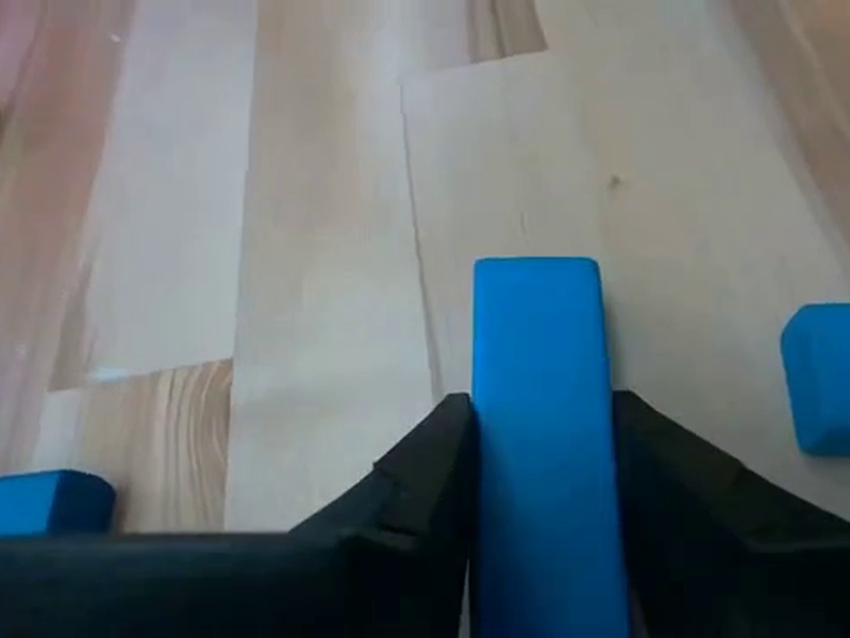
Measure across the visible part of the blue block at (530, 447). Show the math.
True span ≈ 2.1 cm
Opposite edges: (482, 448), (612, 447)
Span in the image = √((612 - 482)² + (448 - 447)²) = 130 px
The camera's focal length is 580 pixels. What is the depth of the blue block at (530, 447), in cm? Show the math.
Depth = focal length · true span / span in the image = 580 · 2.1 / 130 = 9.4 cm
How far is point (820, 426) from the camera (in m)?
0.092
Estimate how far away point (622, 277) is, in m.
0.121
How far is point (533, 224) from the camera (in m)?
0.131
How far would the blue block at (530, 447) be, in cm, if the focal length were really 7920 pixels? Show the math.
Depth = focal length · true span / span in the image = 7920 · 2.1 / 130 = 127.9 cm
